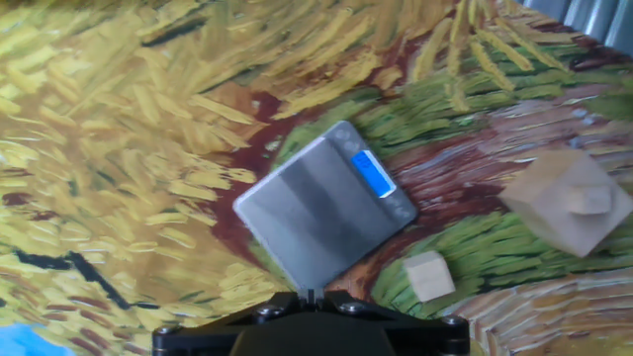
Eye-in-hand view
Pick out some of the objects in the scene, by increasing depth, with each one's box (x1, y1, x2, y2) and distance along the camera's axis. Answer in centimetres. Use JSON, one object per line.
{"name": "small wooden cube", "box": [567, 185, 612, 215], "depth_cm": 31.8}
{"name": "large wooden block", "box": [499, 149, 633, 257], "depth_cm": 33.2}
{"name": "small wooden cube", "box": [404, 251, 455, 302], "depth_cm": 37.2}
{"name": "silver digital scale", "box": [233, 122, 416, 289], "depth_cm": 38.3}

